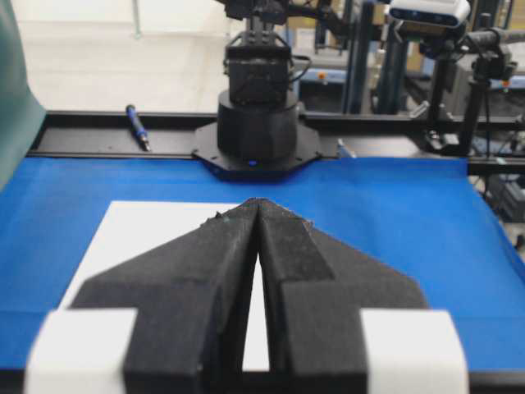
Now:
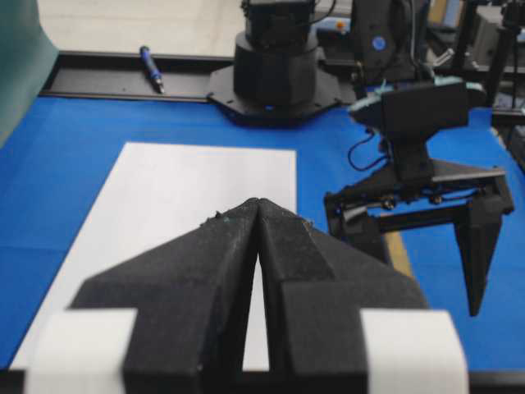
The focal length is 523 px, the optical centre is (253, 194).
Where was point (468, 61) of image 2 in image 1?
[443, 113]
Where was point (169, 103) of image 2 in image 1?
[155, 160]
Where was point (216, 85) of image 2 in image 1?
[200, 142]
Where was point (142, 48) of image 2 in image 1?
[128, 107]
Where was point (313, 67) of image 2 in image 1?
[294, 122]
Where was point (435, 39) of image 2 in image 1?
[414, 87]
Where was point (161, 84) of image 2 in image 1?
[146, 142]
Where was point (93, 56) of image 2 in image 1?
[80, 115]
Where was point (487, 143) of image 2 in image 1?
[464, 192]
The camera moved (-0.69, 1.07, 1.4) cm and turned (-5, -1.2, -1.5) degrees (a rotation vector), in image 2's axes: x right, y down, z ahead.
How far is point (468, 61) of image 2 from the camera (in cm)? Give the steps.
In image 1: (443, 113)
Lens distortion: small
Without the rotation = (443, 113) rotated by (5, 1.2, 1.5) degrees = (462, 70)
Shift in y = 70 - 61 = 9 px, too small to triangulate
Depth by eye ≈ 93.1 cm
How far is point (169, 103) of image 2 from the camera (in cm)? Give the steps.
In image 1: (155, 160)
Lens distortion: small
Without the rotation = (155, 160) rotated by (5, 1.2, 1.5) degrees = (167, 112)
Shift in y = 112 - 103 = 9 px, too small to triangulate
Depth by eye ≈ 79.5 cm
